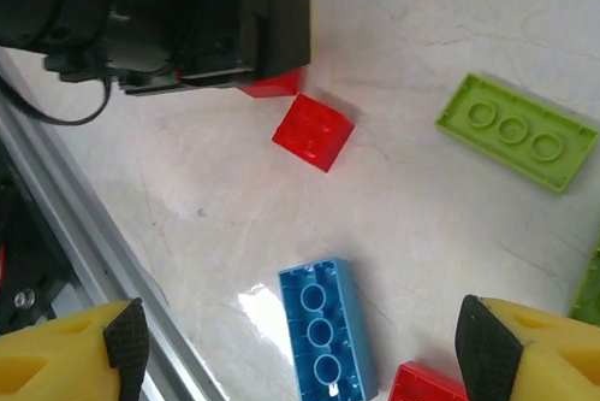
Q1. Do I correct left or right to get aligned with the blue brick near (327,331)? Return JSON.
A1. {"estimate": "right"}

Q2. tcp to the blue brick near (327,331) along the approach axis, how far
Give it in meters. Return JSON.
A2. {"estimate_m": 0.095}

